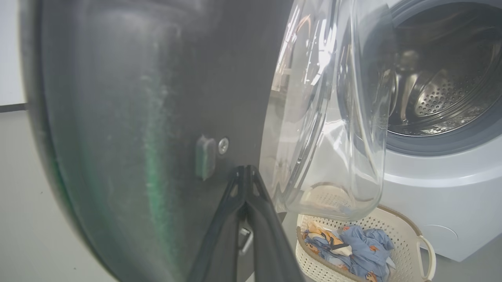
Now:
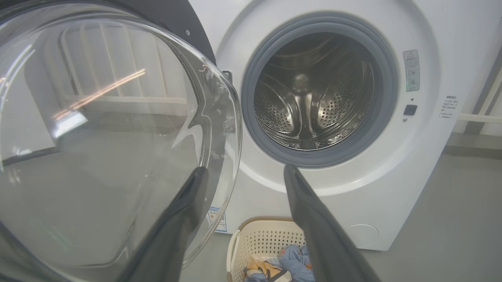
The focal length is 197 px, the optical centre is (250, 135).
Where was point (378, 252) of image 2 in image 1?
[449, 260]
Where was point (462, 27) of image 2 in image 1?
out of view
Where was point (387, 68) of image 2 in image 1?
out of view
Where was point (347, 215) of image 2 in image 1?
[425, 211]
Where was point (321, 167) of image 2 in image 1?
[410, 156]
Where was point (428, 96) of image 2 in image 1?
out of view
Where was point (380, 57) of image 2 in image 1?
out of view
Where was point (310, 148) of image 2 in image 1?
[401, 134]
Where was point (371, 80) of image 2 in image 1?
[498, 69]
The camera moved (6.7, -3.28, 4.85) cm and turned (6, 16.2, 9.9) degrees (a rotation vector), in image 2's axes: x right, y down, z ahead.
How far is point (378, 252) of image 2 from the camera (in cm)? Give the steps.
Same point in image 1: (449, 260)
Lens distortion: too large to triangulate
Depth: about 58.1 cm
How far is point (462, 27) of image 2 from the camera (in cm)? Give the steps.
Same point in image 1: out of view, so can't triangulate
Depth: about 30.4 cm
